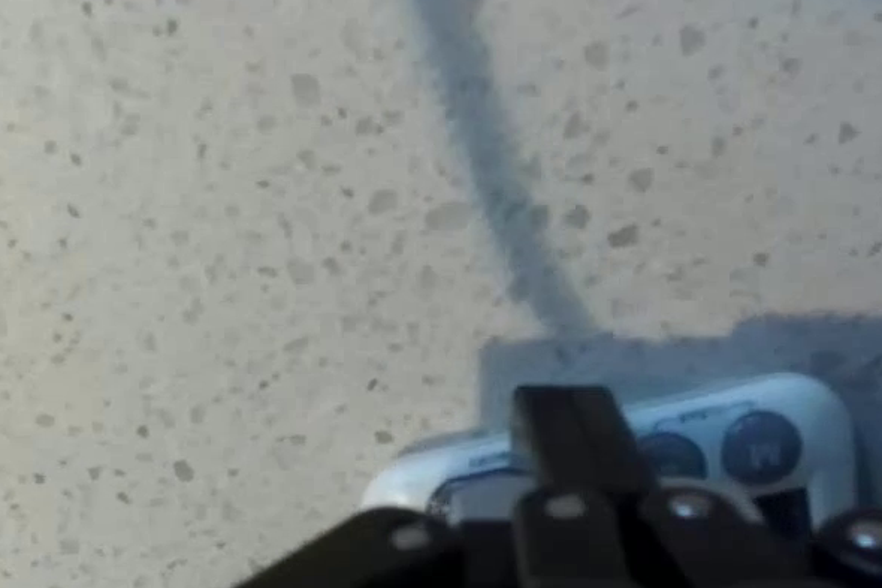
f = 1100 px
(1) How broad is the grey oval button located at (x=764, y=439)?
Solution: 1.3 centimetres.
